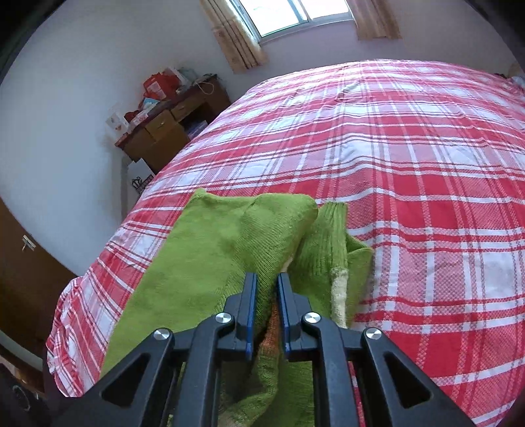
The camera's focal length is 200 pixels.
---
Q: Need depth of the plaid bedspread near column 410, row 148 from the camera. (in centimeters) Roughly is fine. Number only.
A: 20
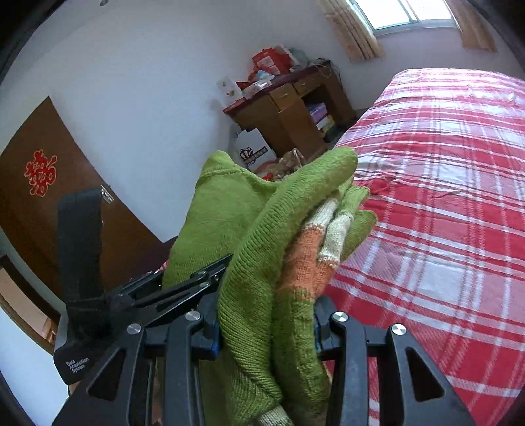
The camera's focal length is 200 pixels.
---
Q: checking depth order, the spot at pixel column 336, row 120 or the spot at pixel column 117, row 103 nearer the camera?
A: spot at pixel column 117, row 103
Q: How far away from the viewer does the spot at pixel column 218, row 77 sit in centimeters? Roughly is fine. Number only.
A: 148
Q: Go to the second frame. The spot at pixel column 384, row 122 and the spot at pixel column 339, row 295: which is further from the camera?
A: spot at pixel column 384, row 122
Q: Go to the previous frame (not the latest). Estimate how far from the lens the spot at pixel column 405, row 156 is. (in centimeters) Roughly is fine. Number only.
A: 19
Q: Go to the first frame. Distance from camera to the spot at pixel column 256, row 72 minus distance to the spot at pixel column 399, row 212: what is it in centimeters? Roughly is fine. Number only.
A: 142
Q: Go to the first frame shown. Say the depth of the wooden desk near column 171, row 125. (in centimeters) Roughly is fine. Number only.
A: 139
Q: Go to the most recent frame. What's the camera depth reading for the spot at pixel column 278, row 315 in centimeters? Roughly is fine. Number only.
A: 8
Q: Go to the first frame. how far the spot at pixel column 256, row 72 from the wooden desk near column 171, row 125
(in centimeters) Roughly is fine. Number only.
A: 99
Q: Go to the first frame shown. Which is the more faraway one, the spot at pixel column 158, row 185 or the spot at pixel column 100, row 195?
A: spot at pixel column 100, row 195
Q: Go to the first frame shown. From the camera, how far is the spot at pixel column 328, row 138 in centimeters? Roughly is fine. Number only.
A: 28
